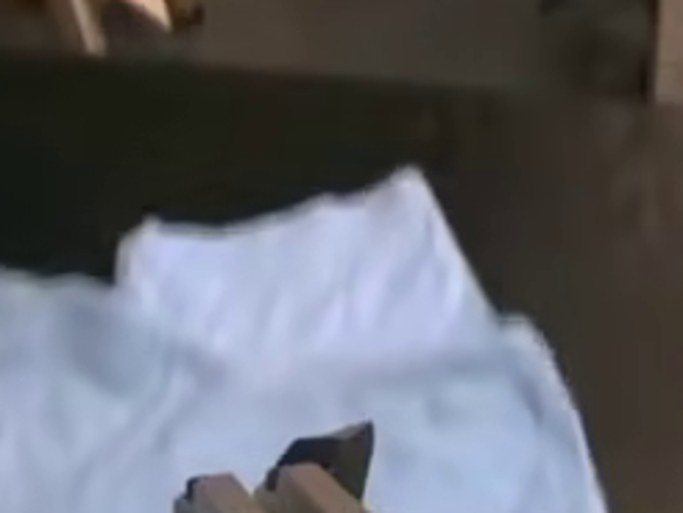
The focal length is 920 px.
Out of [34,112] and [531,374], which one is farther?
[34,112]

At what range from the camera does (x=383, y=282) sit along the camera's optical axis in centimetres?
42.6

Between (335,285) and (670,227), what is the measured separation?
0.169 m

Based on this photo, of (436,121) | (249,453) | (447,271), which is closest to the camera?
(249,453)

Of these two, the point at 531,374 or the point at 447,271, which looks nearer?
the point at 531,374

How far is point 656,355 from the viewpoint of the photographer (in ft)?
1.251

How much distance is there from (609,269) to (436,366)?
103 millimetres

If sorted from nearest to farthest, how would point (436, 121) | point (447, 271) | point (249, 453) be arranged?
point (249, 453), point (447, 271), point (436, 121)

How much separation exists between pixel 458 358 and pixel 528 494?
0.072 meters

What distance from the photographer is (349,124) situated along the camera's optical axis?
546 mm

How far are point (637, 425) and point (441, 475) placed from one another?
8.1cm

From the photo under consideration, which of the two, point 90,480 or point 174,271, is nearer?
point 90,480

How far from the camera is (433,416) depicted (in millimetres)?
367

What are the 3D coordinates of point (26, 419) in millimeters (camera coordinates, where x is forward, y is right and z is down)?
(399, -124, 65)

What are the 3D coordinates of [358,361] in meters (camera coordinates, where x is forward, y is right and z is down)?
(0.395, 0.008, 0.044)

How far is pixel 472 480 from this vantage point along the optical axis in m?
0.342

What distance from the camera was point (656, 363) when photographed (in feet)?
1.238

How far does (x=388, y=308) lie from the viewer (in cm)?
41.4

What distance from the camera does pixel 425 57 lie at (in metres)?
2.280

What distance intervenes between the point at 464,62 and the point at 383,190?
183.0cm

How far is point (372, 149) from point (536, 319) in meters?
0.162

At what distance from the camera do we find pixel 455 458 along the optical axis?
1.151 ft

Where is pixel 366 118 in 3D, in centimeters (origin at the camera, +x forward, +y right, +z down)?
(54.9, 1.6, -8.2)
